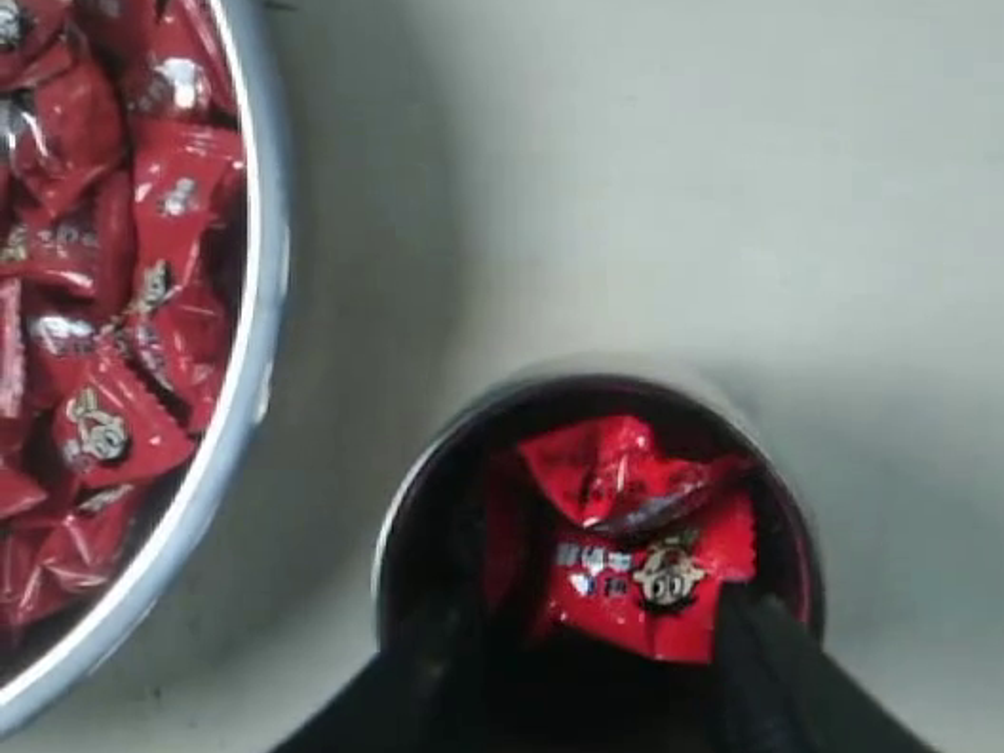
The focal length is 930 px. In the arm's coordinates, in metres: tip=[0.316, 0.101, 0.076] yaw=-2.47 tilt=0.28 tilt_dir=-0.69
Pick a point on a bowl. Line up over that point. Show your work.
Bowl: pixel (65, 647)
Going straight down, the gripper lands at: (610, 578)
Gap right in the image ≈ -0.103 m
Gap up in the image ≈ -0.022 m
Image right, in the arm's axes = (cos(yaw), sin(yaw)) = (cos(-2.47), sin(-2.47)) = (-0.783, -0.622)
Image up, in the arm's axes = (-sin(yaw), cos(yaw)) = (0.622, -0.783)
Move = gap right × image right + gap up × image up = -0.103 × (-0.783, -0.622) + (-0.022) × (0.622, -0.783) = (0.067, 0.081) m
Goal = tip + move = (0.316, 0.101) + (0.067, 0.081) = (0.383, 0.182) m
Distance to move = √(0.067² + 0.081²) = 0.105 m
Lined up to begin with (within 0.02 m)? 0.105 ≥ 0.02, so no
